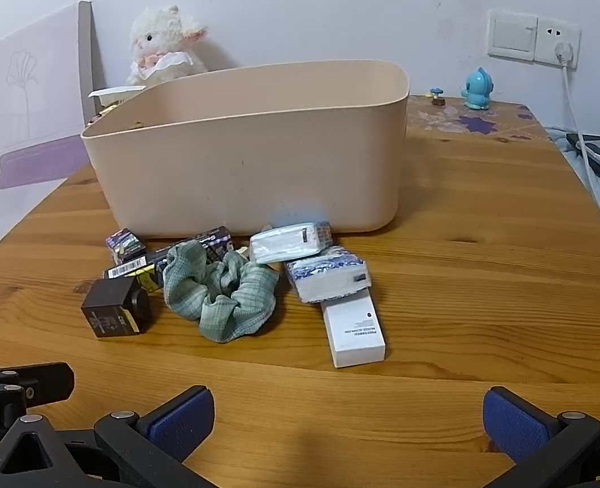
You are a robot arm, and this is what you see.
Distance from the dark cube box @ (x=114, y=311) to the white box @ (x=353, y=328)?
Approx. 0.170 m.
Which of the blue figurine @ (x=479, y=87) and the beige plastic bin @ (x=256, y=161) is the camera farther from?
The blue figurine.
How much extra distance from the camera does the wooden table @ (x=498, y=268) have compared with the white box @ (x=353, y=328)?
Approx. 0.052 m.
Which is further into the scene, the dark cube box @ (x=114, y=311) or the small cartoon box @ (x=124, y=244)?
The small cartoon box.
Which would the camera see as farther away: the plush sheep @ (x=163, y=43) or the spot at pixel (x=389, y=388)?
The plush sheep @ (x=163, y=43).
